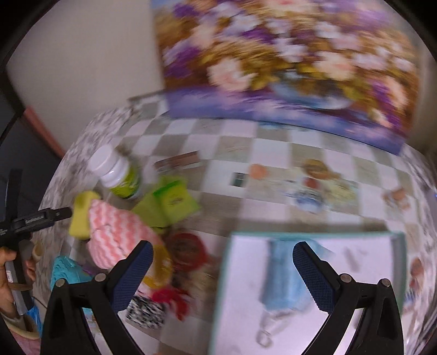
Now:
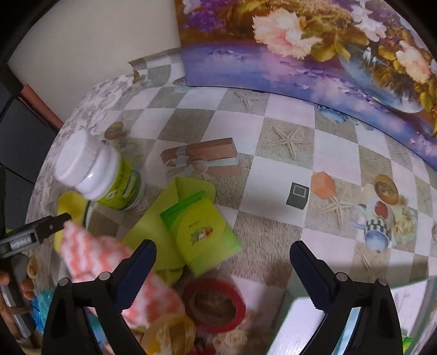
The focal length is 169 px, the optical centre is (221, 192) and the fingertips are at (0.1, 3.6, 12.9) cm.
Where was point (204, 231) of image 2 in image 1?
[178, 199]
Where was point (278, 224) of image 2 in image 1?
[226, 197]
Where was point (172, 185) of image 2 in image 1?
[160, 181]
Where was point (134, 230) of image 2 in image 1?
[136, 206]
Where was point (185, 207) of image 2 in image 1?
[167, 188]
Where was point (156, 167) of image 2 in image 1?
[150, 172]
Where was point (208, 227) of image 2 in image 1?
[181, 197]
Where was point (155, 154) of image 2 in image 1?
[149, 165]
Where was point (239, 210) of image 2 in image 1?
[202, 191]
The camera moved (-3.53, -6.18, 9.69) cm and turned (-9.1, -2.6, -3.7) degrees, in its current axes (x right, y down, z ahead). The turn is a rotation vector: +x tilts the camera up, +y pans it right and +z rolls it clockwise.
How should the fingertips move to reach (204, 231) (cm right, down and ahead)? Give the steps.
Same point in image 1: (178, 199)
Lens distortion: small
Without the rotation = (178, 199) rotated by (9.1, 2.6, 3.7) degrees = (186, 170)
Shift in y = 170 - 231 = -61 px
Pixels from centre = 170 - 192 = -22 px
Depth = (focal length · move down - pixels from centre · move ahead) / shift = (169 · (-6.18) - (-22) · 9.69) / (-61) = (-1044.42 - (-213.18)) / (-61) = -831.24 / (-61) = 13.6 cm
Right of the camera ≈ -1.4 cm
Down from the camera ≈ 3.3 cm
Offset = (right, down, depth) - fingertips = (-1.4, 3.3, 13.6) - (0.1, 3.6, 12.9) = (-1.5, -0.3, 0.7) cm
Would closing now pinch that exact spot? maybe
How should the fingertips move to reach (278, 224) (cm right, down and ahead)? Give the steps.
Same point in image 1: (226, 197)
Lens distortion: small
Without the rotation = (226, 197) rotated by (9.1, 2.6, 3.7) degrees = (234, 171)
Shift in y = 171 - 224 = -53 px
Pixels from centre = 171 - 192 = -21 px
Depth = (focal length · move down - pixels from centre · move ahead) / shift = (169 · (-6.18) - (-21) · 9.69) / (-53) = (-1044.42 - (-203.49)) / (-53) = -840.93 / (-53) = 15.9 cm
Right of the camera ≈ 5.6 cm
Down from the camera ≈ 3.2 cm
Offset = (right, down, depth) - fingertips = (5.6, 3.2, 15.9) - (0.1, 3.6, 12.9) = (5.5, -0.4, 3.0) cm
Would closing now pinch that exact spot? no
